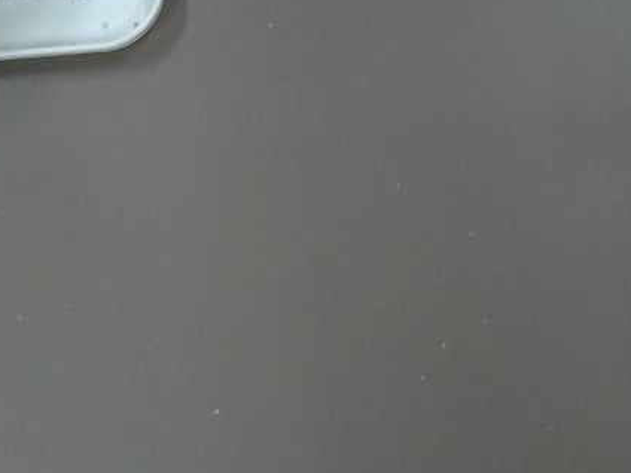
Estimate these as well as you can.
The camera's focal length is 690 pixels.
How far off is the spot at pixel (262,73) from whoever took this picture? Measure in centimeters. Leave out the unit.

37.7

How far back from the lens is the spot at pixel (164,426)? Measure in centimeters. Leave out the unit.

36.7

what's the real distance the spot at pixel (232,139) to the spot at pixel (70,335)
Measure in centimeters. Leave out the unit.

13.4

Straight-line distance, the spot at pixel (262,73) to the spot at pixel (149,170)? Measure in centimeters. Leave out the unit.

8.1

